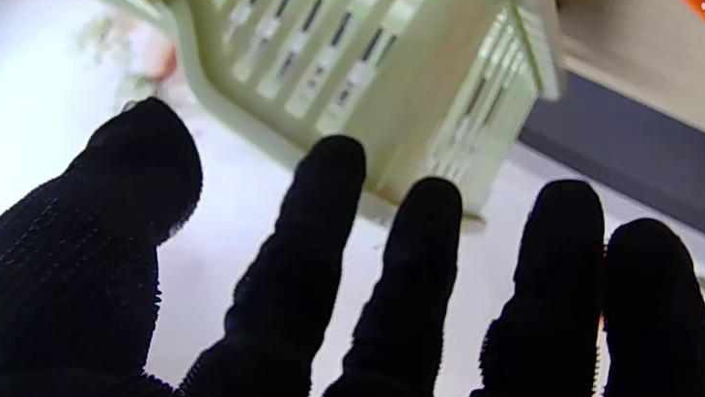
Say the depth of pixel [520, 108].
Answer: 0.408 m
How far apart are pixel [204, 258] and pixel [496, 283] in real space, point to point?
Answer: 0.433 m
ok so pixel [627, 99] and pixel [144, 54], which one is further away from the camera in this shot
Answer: pixel [144, 54]
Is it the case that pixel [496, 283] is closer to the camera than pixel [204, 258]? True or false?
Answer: true
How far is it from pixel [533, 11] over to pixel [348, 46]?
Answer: 0.097 m
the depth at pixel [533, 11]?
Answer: 0.264 m
